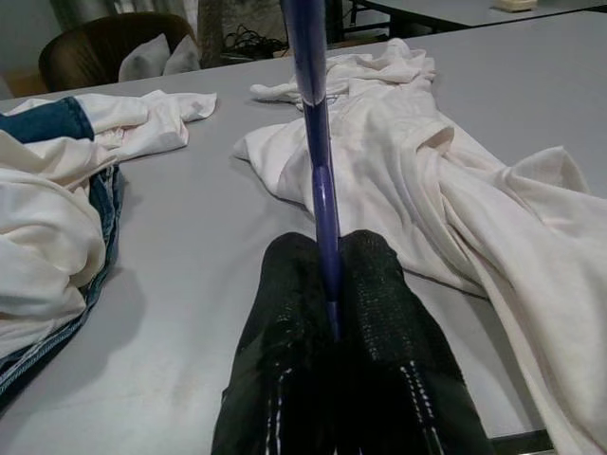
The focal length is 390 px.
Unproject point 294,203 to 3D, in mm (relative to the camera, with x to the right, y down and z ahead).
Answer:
(-6, -19, 289)

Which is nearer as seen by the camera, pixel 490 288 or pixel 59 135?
pixel 490 288

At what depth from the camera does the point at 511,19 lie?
2.428ft

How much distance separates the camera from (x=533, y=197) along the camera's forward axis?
0.213m

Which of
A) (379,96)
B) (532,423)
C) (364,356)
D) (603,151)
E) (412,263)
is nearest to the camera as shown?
(364,356)

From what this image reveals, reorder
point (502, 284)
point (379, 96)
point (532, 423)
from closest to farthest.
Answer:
point (532, 423), point (502, 284), point (379, 96)

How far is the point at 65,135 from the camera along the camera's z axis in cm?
34.9

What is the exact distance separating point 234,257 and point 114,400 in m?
0.102

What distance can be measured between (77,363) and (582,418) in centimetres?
21.7

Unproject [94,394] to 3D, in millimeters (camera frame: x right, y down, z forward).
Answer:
(-96, 76, 177)

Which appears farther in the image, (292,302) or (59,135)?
(59,135)

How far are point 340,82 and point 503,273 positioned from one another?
0.358 metres

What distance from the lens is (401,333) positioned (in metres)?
0.061

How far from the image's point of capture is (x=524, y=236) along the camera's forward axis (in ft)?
0.594

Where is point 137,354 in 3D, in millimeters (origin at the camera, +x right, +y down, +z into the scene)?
(-83, 63, 193)

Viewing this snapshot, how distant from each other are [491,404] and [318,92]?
0.455ft

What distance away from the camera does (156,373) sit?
18.3 centimetres

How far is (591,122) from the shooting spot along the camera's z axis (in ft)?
1.093

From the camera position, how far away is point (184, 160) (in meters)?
0.381

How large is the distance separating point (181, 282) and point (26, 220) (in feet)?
0.280

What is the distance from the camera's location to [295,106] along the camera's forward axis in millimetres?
473

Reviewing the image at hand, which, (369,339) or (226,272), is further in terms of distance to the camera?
(226,272)

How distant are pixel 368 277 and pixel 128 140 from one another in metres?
0.420
